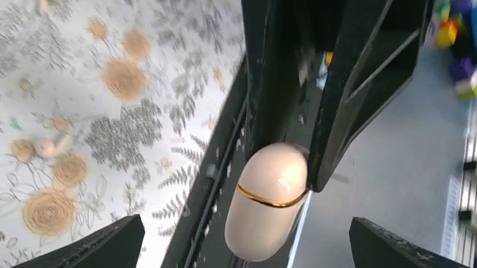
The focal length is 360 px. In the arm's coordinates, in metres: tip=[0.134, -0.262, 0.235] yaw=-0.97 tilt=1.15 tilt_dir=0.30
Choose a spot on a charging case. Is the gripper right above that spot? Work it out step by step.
Charging case: pixel (266, 201)
Going straight down, the gripper lands at: (244, 224)
Offset right in the image ≈ -0.008 m (measured in the arm's xy plane; from this camera angle, the point appears right of the landing spot)
Offset up in the image ≈ 0.006 m
Image right, in the arm's axes = (cos(yaw), sin(yaw)) = (cos(-0.97), sin(-0.97)) = (0.565, -0.825)
Image up, in the arm's axes = (-sin(yaw), cos(yaw)) = (0.825, 0.565)
Move = offset right × image right + offset up × image up = -0.008 × (0.565, -0.825) + 0.006 × (0.825, 0.565) = (0.000, 0.010) m
Target = tip + move = (0.134, -0.262) + (0.000, 0.010) = (0.134, -0.252) m
Length of the move = √(0.000² + 0.010²) = 0.010 m
Lined up (within 0.02 m)? 0.010 < 0.02, so yes
